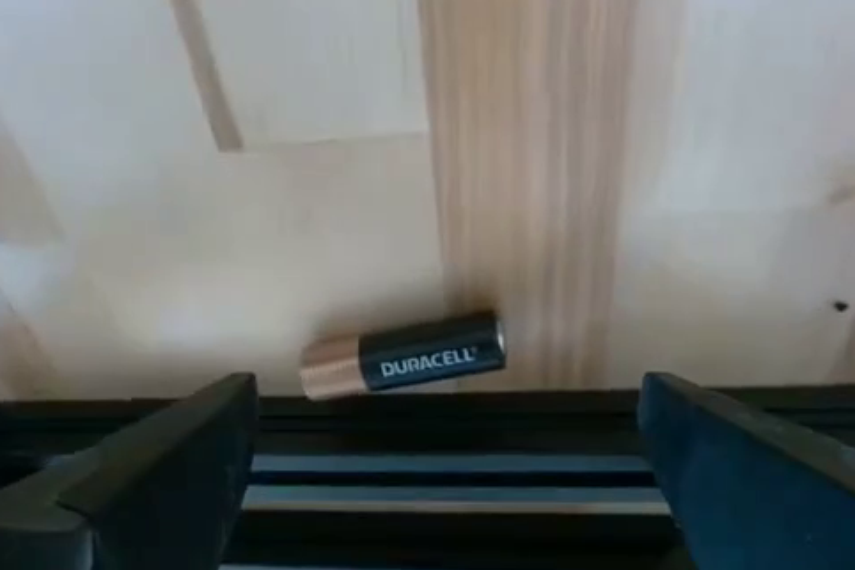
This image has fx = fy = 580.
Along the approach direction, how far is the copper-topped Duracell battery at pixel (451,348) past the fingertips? 0.02 meters
